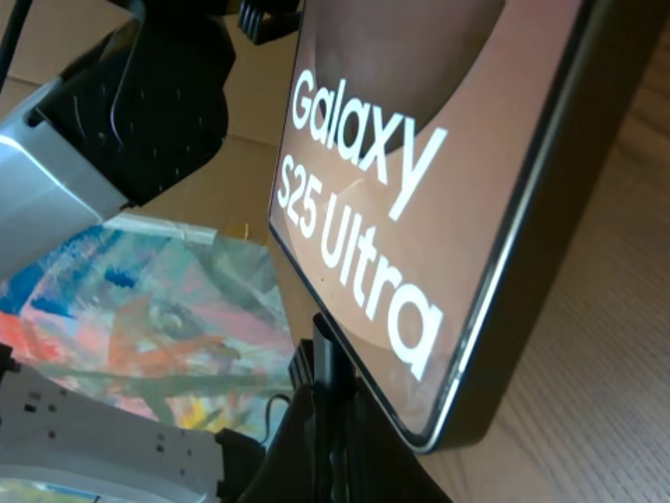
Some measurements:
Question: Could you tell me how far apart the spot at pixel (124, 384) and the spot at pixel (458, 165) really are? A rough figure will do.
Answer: The distance is about 48in.

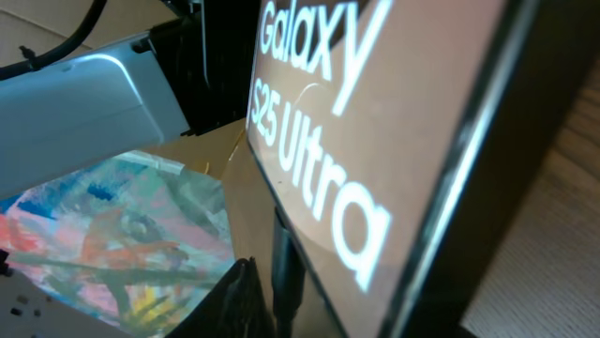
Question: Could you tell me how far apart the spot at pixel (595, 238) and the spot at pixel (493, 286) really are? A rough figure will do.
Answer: The distance is about 3in.

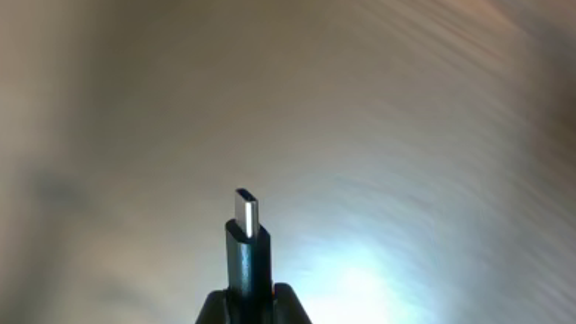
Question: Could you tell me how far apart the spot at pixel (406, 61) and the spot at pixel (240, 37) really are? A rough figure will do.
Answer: The distance is about 3in.

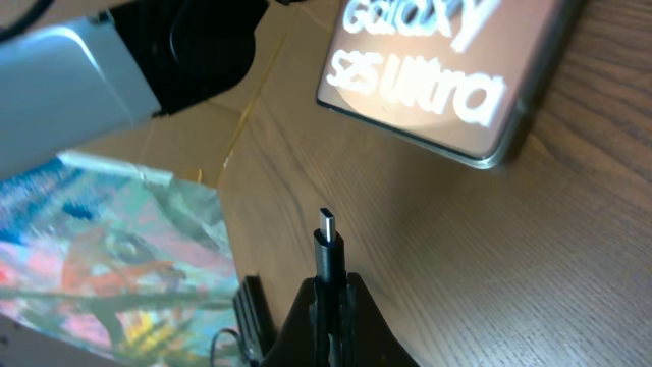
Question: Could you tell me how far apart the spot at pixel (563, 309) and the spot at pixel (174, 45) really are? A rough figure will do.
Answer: The distance is about 11in.

